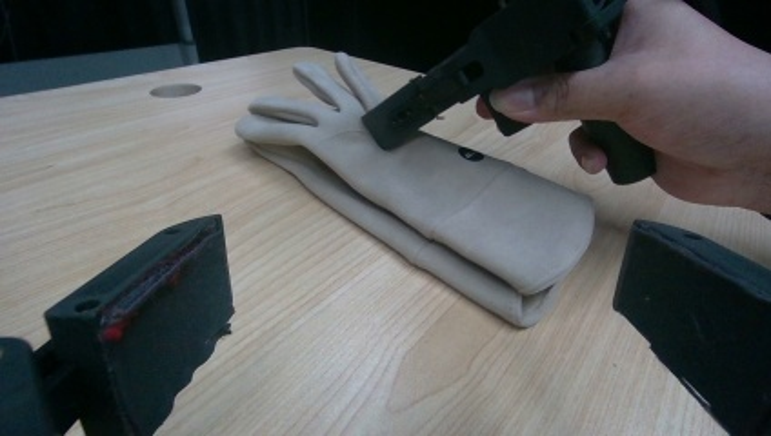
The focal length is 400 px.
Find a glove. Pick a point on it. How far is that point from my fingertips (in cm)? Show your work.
Where the fingertips would meet: at (419, 244), depth ≈ 11.4 cm
Glove: at (480, 222), depth ≈ 18.8 cm
Ahead = object depth − fingertip depth = 18.8 − 11.4 = 7.4 cm
Right of the fingertips ≈ 3.6 cm
Down from the fingertips ≈ -0.5 cm
Distance = √(ahead² + right² + down²) = √(7.4² + 3.6² + (-0.5)²) = 8.2 cm
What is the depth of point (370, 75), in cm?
49.0
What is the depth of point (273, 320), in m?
0.166
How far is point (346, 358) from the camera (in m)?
0.153
